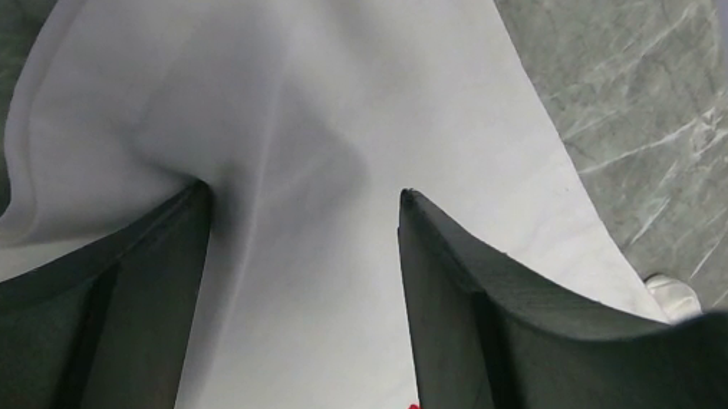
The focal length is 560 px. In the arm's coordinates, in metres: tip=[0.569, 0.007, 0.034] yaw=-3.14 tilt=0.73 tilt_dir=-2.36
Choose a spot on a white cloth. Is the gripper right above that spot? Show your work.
White cloth: at (276, 29)
Going straight down, the gripper lands at: (276, 178)
Offset right in the image ~ 0.000 m
Offset up in the image ~ 0.043 m
Image right, in the arm's axes = (cos(yaw), sin(yaw)) = (cos(-3.14), sin(-3.14)) = (-1.000, -0.002)
Image up, in the arm's axes = (-sin(yaw), cos(yaw)) = (0.002, -1.000)
Move = offset right * image right + offset up * image up = 0.000 * (-1.000, -0.002) + 0.043 * (0.002, -1.000) = (0.000, -0.043) m
Goal = tip + move = (0.569, 0.007) + (0.000, -0.043) = (0.569, -0.036) m
Length of the move = sqrt(0.000**2 + (-0.043)**2) = 0.043 m
Lined up (within 0.02 m)? 0.043 >= 0.02, so no
